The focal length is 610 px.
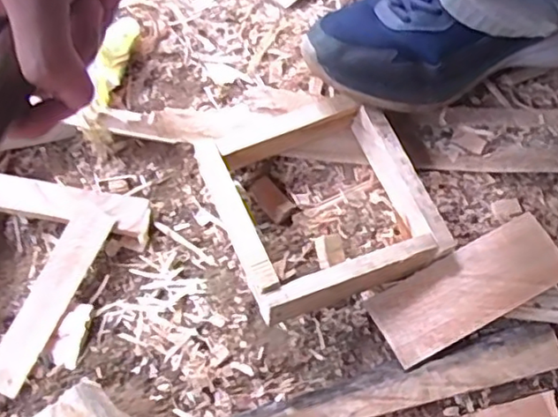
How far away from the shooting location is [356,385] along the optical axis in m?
0.434

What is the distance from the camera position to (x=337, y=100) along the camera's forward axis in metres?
0.487

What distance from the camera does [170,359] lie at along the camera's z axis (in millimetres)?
456

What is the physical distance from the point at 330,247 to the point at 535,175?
18.3cm

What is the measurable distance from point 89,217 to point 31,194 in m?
0.049

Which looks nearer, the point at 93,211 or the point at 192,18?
the point at 93,211

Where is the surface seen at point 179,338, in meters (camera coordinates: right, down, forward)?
(-0.075, 0.098, 0.462)

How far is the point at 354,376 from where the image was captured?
44.2 cm

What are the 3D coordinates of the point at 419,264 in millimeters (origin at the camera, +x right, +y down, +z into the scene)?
(106, 42, 454)

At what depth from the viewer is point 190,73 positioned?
1.823ft

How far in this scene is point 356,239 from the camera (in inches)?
18.97

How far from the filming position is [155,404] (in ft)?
1.471

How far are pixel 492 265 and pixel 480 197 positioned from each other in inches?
2.56

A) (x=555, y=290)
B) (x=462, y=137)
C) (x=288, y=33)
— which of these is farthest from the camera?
(x=288, y=33)

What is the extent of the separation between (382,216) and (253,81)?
170 millimetres

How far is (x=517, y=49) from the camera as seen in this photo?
49.4 cm

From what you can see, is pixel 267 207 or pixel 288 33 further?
pixel 288 33

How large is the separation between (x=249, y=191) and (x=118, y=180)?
0.111m

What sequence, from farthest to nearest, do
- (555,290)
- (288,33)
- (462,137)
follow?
1. (288,33)
2. (462,137)
3. (555,290)

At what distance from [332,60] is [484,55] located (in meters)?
0.127

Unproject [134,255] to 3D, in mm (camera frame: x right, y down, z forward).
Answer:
(-117, 38, 496)

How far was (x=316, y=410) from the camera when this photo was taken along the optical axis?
42.5 cm

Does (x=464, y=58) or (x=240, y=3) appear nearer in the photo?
(x=464, y=58)
